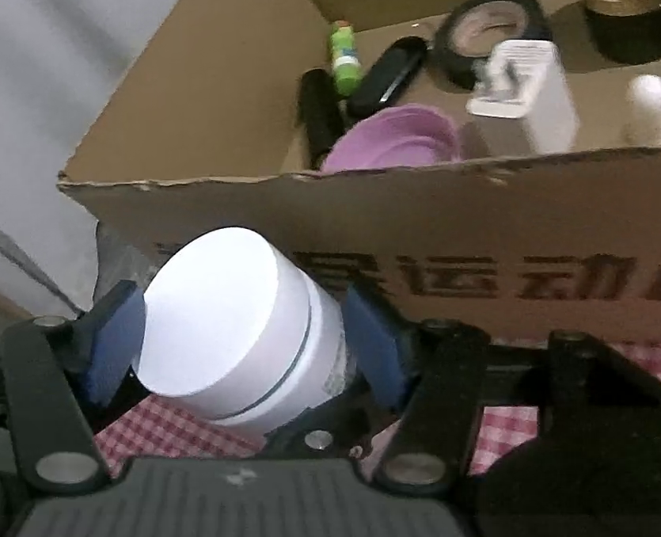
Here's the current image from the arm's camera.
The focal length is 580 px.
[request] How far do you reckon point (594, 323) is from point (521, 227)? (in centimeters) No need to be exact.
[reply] Measured in 3D, the distance from point (594, 323) to point (521, 227) is 7 centimeters.
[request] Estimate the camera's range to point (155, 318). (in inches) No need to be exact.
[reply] The camera sees point (155, 318) at a depth of 5 inches.
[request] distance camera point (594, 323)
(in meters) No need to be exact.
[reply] From where the picture was taken, point (594, 323) is about 0.19 meters away.
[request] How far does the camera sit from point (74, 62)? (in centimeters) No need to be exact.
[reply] The range from the camera to point (74, 62) is 114 centimeters.
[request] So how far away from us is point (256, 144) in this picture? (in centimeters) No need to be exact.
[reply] The camera sees point (256, 144) at a depth of 34 centimeters.
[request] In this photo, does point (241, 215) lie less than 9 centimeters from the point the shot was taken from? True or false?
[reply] False
